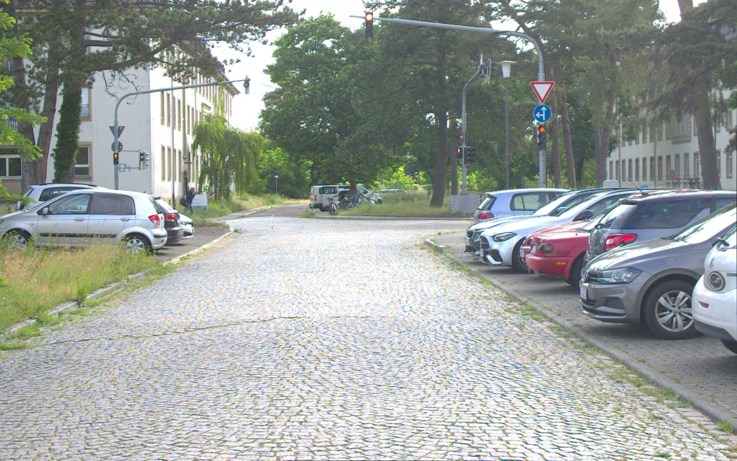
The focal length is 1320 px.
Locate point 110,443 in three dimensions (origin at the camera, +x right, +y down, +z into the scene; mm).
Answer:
(-1529, 1293, 7865)

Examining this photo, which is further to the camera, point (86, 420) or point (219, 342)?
point (219, 342)

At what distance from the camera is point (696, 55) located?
28709mm

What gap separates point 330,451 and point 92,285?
1100 cm

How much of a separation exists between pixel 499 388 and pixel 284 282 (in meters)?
11.1

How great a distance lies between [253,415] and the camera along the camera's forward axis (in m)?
8.70

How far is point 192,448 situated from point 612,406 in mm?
3305

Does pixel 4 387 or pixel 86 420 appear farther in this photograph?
pixel 4 387

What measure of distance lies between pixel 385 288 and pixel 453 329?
18.0 feet

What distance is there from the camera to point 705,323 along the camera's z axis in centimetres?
1149

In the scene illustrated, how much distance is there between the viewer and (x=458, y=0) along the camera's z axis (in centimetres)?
6802

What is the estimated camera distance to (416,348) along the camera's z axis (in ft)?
40.7

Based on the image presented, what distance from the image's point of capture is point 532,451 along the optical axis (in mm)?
7636

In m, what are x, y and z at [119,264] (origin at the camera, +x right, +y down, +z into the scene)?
(-4.13, 0.65, 22.01)

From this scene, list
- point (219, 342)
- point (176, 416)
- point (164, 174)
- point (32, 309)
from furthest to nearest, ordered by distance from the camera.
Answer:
point (164, 174), point (32, 309), point (219, 342), point (176, 416)

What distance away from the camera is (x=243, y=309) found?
16521 millimetres

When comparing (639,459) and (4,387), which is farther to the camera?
(4,387)

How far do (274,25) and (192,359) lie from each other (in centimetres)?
3701

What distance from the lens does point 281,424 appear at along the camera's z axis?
8.35 meters

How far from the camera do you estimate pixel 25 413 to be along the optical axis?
29.9 feet

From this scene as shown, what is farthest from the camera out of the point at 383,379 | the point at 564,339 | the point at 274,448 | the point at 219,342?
the point at 564,339

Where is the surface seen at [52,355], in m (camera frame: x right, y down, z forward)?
(-2.93, 1.21, 12.32)

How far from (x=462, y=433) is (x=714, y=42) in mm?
22894
